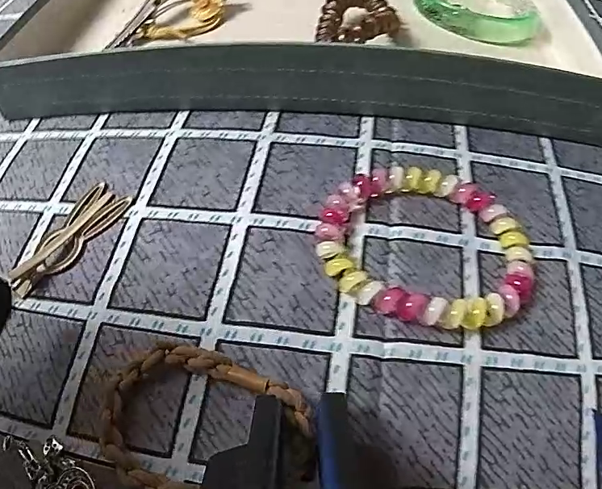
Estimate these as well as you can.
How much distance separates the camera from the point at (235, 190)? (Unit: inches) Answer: about 7.0in
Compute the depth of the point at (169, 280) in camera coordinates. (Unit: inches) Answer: about 6.1in
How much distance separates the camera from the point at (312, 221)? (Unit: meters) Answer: about 0.168m
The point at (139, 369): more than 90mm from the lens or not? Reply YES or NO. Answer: YES
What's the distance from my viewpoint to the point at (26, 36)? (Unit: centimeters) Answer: about 21.9cm
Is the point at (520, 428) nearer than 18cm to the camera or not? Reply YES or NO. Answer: YES
